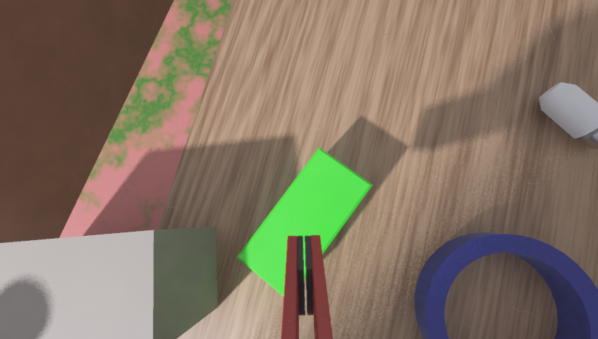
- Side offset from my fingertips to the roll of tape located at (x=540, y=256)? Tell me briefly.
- About 13.7cm to the right, I think.
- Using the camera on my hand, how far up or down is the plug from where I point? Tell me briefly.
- 4.5cm up relative to the gripper axis.
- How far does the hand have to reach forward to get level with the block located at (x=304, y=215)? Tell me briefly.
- Something like 5.4cm.
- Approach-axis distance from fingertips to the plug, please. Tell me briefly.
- 8.5cm forward.
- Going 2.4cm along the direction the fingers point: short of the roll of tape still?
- yes
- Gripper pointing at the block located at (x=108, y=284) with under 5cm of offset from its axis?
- no
